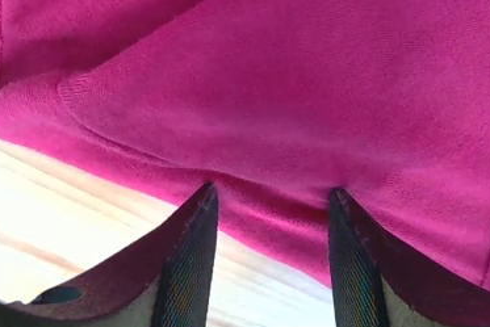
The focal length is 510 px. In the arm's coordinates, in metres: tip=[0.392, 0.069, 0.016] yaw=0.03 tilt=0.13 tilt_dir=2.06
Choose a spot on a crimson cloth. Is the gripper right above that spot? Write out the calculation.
Crimson cloth: at (372, 8)
Spot straight below the gripper: (272, 191)
Offset right in the image ~ 0.022 m
Offset up in the image ~ 0.059 m
Image right, in the arm's axes = (cos(yaw), sin(yaw)) = (cos(0.03), sin(0.03)) = (1.000, 0.030)
Image up, in the arm's axes = (-sin(yaw), cos(yaw)) = (-0.030, 1.000)
Move = offset right * image right + offset up * image up = 0.022 * (1.000, 0.030) + 0.059 * (-0.030, 1.000) = (0.020, 0.060) m
New position = tip + move = (0.392, 0.069) + (0.020, 0.060) = (0.412, 0.129) m
Distance to move = sqrt(0.020**2 + 0.060**2) = 0.063 m
Lined up (within 0.02 m)? 0.063 >= 0.02, so no
